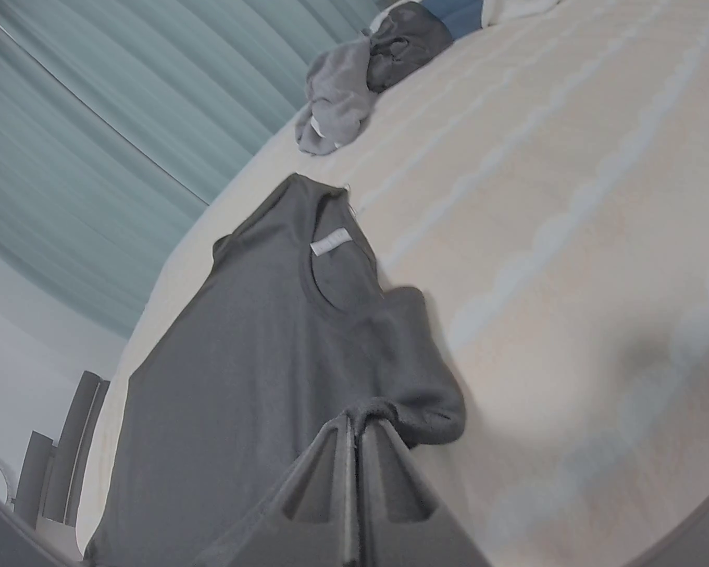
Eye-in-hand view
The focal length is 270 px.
Please tell me the depth of pixel (546, 402) as seen from the camera. Give it in cm. -> 8.5 centimeters
Let me know the depth of pixel (125, 264). Give it in cm. -> 161.5 centimeters
camera to pixel (430, 137) distance pls
Give it in cm. -> 23.4 centimeters
What's farther from the viewpoint: pixel (502, 461) or pixel (456, 201)? -> pixel (456, 201)
Which of pixel (136, 249) or pixel (572, 164) is the shorter distance from the camera? -> pixel (572, 164)
